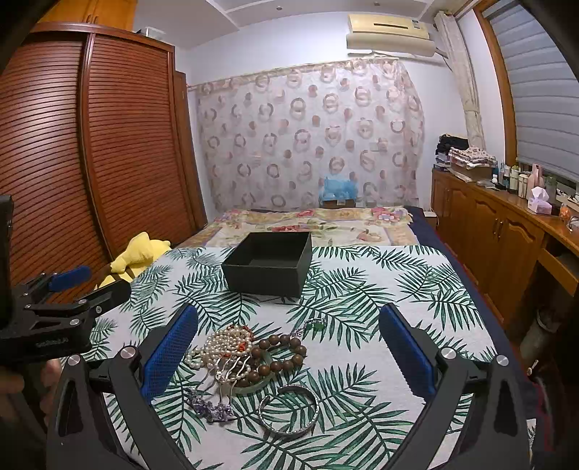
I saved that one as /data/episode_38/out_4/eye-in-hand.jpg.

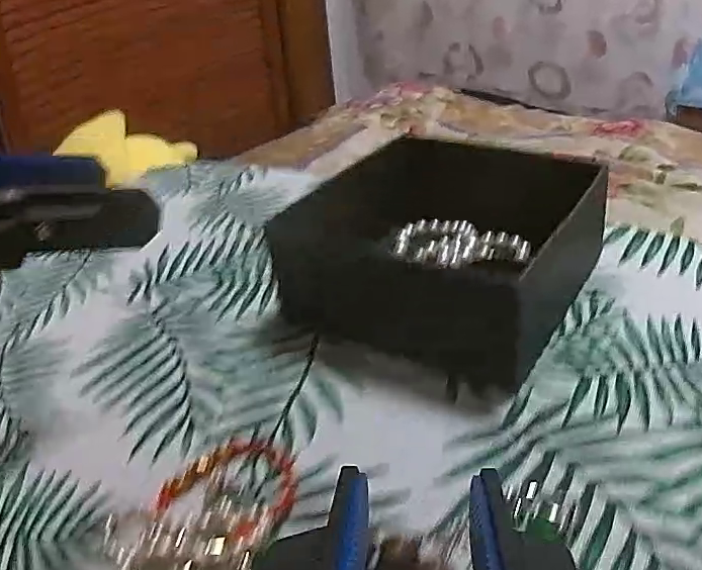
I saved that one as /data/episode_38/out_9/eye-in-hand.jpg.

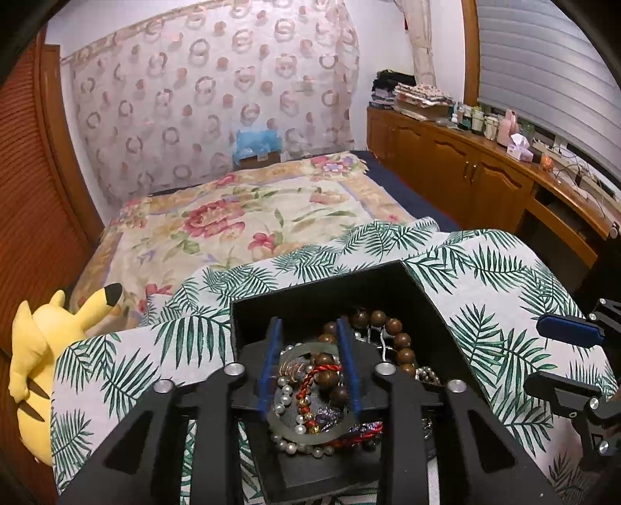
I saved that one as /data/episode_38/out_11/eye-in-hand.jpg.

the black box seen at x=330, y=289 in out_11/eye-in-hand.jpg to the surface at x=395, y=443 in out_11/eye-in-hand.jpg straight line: 0.4 feet.
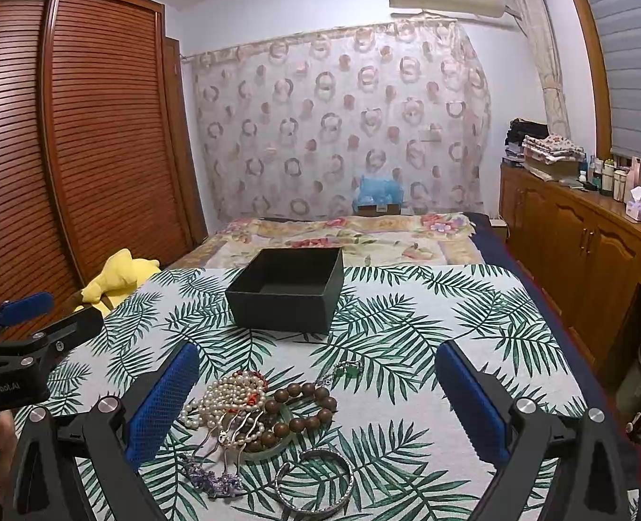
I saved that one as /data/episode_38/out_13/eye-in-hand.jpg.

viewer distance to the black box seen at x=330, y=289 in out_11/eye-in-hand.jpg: 0.5 feet.
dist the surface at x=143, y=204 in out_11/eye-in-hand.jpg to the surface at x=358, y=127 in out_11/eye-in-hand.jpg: 5.8 feet.
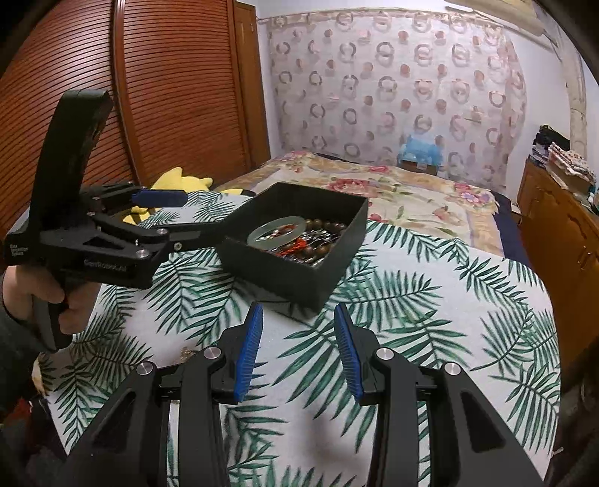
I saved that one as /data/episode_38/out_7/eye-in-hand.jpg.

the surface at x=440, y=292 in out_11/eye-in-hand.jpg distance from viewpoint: 0.7 feet.
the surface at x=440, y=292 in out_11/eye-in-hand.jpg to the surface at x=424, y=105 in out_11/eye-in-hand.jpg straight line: 5.0 feet.
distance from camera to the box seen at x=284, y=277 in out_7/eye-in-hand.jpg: 0.6 feet.
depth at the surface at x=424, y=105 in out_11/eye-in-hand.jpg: 3.8 feet.
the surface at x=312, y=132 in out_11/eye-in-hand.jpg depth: 5.7 feet.
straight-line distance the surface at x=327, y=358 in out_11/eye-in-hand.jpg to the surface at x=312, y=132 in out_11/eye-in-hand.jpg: 6.4 feet.
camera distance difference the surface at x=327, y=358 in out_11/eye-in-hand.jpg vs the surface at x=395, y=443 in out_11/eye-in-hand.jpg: 0.4 feet.
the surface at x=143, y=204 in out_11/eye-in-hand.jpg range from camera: 3.2 feet.
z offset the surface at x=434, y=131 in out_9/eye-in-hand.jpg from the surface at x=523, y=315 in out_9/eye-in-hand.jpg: 3.8 feet.
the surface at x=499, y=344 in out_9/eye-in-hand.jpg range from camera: 0.8 feet.
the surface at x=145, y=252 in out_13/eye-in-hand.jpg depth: 3.8 feet.
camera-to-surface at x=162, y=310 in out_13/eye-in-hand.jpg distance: 1.4 feet.
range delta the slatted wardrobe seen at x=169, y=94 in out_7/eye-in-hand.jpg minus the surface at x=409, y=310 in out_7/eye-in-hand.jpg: 1.8 feet.
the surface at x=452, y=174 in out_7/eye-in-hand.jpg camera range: 5.1 feet.
